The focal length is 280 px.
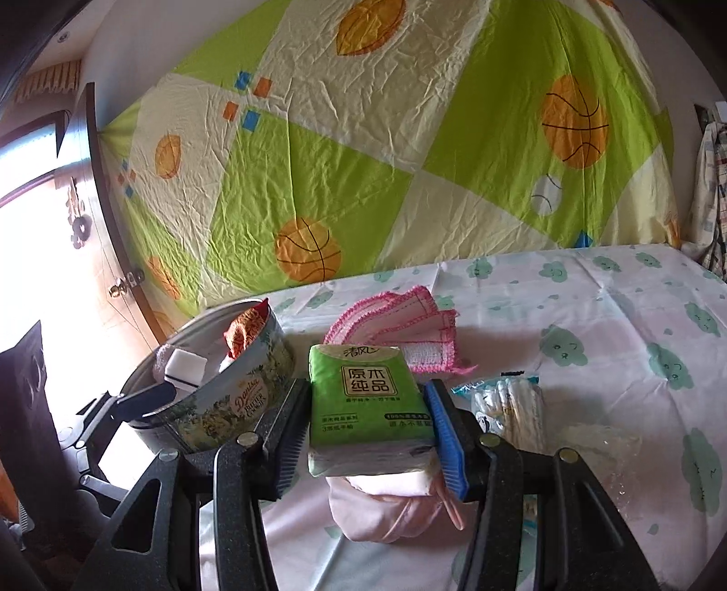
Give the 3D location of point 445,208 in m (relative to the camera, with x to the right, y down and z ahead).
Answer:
(0.132, -0.174, 0.429)

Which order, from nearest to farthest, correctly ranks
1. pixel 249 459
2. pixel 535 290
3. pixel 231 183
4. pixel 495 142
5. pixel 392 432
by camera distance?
pixel 249 459 → pixel 392 432 → pixel 535 290 → pixel 495 142 → pixel 231 183

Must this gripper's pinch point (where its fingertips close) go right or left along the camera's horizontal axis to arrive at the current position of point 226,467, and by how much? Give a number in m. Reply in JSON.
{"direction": "left", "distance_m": 0.039}

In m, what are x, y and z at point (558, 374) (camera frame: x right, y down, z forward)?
(0.156, 0.050, 0.184)

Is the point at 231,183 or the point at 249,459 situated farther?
the point at 231,183

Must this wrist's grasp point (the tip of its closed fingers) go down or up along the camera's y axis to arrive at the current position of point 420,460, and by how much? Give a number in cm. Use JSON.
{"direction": "down", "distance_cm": 2.3}

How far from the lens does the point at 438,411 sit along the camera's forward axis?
97mm

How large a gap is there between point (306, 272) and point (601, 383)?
0.53 metres

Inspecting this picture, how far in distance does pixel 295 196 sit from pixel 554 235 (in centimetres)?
46.1

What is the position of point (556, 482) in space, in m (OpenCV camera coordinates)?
(0.052, 0.046, 0.052)

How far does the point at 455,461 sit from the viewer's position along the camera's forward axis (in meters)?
0.07

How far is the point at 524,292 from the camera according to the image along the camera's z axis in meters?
0.31

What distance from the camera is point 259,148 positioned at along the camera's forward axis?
43.0cm

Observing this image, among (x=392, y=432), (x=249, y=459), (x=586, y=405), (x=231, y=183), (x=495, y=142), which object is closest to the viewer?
(x=249, y=459)

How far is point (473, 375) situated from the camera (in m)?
0.22

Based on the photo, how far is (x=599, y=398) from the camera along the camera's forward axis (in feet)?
0.48

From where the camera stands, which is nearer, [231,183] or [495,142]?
[495,142]

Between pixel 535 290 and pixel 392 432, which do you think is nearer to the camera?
pixel 392 432

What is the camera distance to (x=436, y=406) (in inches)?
3.94

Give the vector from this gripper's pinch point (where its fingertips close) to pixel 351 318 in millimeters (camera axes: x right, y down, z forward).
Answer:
(-14, -32, 108)

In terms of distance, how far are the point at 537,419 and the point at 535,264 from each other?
1.007 feet

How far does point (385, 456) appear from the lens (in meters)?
0.09

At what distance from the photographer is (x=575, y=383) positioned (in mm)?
169

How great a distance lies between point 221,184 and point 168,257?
339 mm

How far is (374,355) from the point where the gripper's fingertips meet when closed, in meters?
0.02

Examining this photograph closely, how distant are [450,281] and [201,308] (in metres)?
0.72

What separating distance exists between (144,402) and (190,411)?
55 mm
